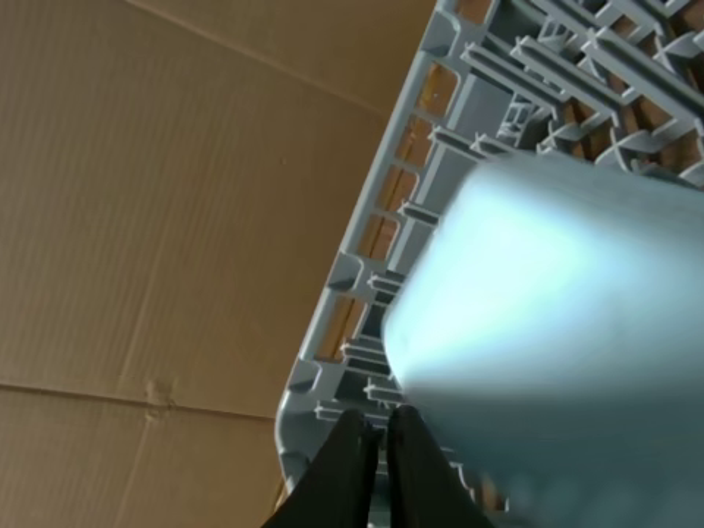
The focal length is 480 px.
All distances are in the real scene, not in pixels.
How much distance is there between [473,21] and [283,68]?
7.99 inches

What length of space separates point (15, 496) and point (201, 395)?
8.45 inches

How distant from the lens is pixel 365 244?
40.0 centimetres

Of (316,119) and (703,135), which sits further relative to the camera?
(316,119)

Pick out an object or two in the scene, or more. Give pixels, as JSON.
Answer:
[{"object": "light blue bowl", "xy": [605, 338]}]

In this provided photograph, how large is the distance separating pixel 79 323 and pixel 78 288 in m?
0.038

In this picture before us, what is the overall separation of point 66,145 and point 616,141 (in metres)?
0.453

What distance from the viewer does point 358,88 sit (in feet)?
1.683

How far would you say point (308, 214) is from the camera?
1.766ft

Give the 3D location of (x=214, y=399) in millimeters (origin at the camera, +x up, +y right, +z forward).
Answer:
(-161, -161, 569)

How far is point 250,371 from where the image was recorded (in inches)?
22.57

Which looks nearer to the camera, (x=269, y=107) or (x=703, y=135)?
(x=703, y=135)

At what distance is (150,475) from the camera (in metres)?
0.569

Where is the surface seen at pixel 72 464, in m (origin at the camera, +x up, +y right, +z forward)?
(-0.222, -0.308, 0.535)

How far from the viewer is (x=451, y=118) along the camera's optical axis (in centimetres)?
37.7

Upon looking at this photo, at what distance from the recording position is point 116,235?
481 mm

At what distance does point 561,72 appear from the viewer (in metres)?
0.279

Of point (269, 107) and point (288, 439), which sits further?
point (269, 107)
